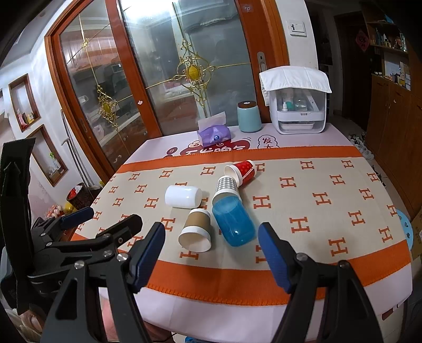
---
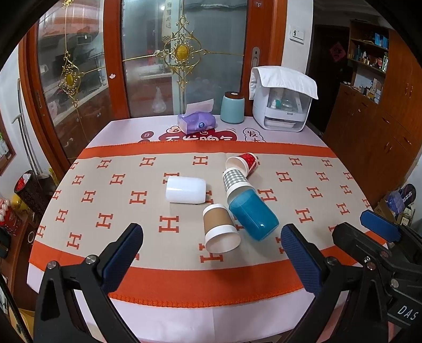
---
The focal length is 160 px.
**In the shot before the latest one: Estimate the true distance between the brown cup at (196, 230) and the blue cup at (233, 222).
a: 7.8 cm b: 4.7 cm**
a

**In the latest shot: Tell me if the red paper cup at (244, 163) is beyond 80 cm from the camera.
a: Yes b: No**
b

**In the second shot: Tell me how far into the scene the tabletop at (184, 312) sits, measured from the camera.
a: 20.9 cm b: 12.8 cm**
a

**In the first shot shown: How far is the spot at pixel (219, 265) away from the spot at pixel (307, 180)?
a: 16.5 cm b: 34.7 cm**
b

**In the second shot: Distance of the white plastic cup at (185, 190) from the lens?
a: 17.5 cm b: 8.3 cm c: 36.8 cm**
c

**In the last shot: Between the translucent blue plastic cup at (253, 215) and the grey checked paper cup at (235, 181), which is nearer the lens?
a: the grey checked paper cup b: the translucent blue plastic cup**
b

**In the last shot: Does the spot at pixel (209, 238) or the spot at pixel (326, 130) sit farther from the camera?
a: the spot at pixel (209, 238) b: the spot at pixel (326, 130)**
b

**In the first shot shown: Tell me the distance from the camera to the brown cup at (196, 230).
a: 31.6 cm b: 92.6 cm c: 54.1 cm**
a

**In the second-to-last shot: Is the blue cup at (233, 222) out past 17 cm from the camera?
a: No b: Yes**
b

